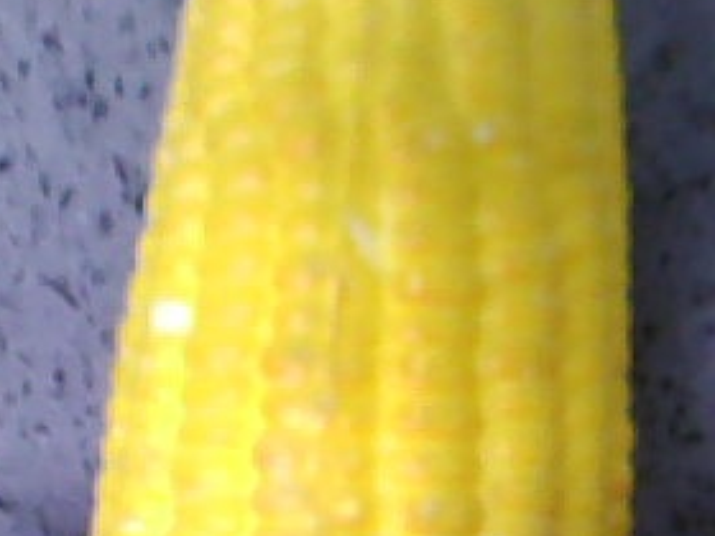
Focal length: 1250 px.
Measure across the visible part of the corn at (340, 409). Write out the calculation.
Real size ≈ 4.7 cm
Endpoints: (116, 396), (628, 426)
Size in pixels = sqrt((628 - 116)^2 + (426 - 396)^2) = 513 px
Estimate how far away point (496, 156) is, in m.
0.113
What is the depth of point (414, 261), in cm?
10.8
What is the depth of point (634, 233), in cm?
15.1
